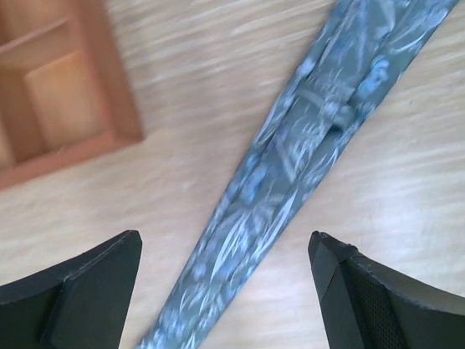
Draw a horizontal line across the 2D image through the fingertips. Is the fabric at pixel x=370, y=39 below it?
no
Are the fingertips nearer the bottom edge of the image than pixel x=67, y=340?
no
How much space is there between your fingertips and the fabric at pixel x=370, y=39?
179 millimeters
